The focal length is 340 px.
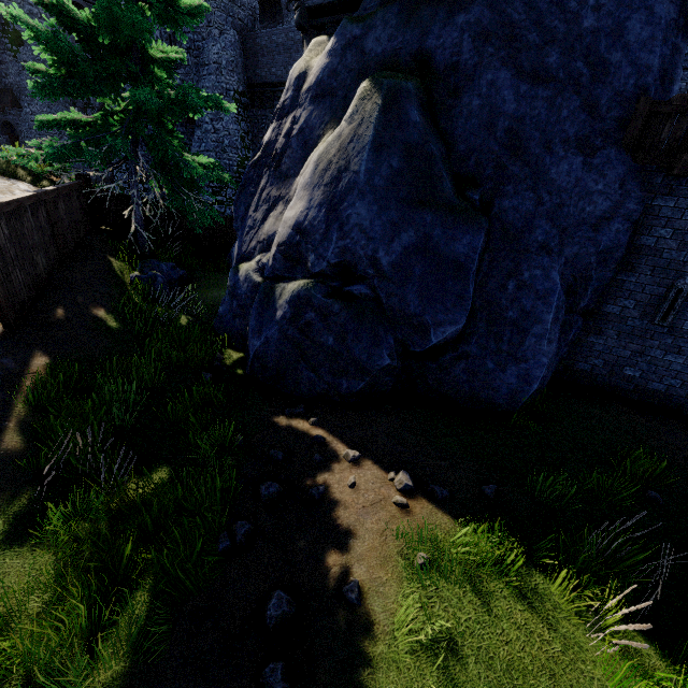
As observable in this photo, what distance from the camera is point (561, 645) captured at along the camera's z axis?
354 cm

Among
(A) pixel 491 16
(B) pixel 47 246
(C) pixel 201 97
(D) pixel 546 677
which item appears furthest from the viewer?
(C) pixel 201 97

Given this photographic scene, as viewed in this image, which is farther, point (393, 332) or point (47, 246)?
point (47, 246)

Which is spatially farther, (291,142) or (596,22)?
(291,142)

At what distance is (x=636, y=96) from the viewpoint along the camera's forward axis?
21.2 ft

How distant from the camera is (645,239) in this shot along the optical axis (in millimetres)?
7004

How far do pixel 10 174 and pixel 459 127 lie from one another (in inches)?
598

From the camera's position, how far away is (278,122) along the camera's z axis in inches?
362

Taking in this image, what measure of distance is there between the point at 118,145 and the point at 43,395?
6.27 m

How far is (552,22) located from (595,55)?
1026 millimetres

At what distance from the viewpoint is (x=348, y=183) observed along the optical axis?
6492 mm

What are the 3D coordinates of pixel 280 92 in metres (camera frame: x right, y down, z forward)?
(-3.95, -15.51, 21.25)

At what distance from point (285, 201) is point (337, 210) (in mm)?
2478

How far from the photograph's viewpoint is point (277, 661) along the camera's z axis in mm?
3301

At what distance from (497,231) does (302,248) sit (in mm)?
3898

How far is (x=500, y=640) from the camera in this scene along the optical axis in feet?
11.6

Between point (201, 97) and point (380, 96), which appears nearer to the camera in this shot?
point (380, 96)

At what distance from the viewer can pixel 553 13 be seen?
6.46 metres

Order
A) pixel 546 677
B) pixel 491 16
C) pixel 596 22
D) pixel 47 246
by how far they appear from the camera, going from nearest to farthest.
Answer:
pixel 546 677
pixel 596 22
pixel 491 16
pixel 47 246

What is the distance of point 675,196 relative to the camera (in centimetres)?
659

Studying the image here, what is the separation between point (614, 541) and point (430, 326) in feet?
13.4

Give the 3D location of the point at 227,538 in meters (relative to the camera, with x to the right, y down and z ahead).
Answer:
(-1.45, 2.41, 4.27)

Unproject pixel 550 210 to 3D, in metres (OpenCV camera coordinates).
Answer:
(4.02, -2.60, 6.68)
